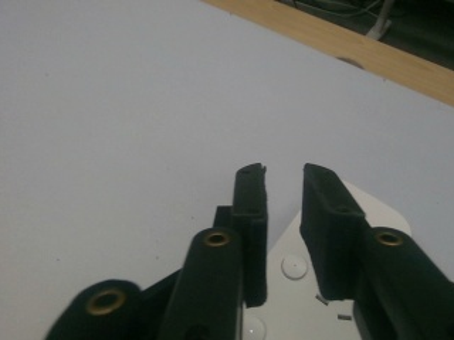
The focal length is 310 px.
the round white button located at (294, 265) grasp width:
14 mm
